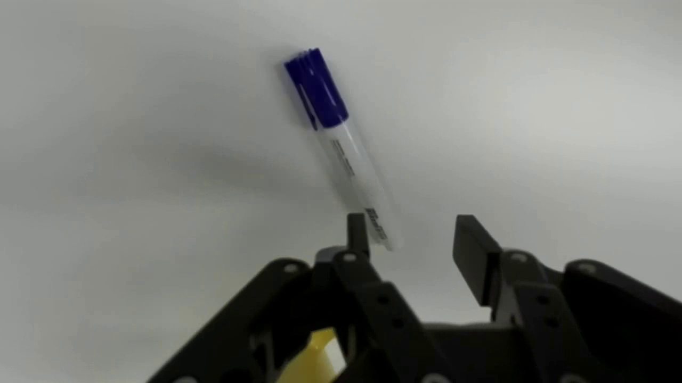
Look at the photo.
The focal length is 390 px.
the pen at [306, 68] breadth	2 cm
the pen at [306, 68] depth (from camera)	19 cm
